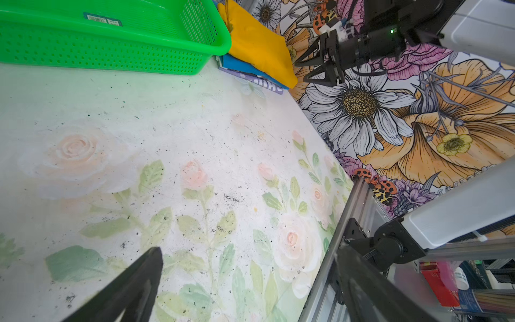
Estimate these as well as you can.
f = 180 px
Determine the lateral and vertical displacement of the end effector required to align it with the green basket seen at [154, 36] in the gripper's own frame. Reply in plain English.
13.1 cm left and 11.3 cm up.
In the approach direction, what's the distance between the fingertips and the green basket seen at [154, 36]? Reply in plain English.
23.5 cm along the approach axis.
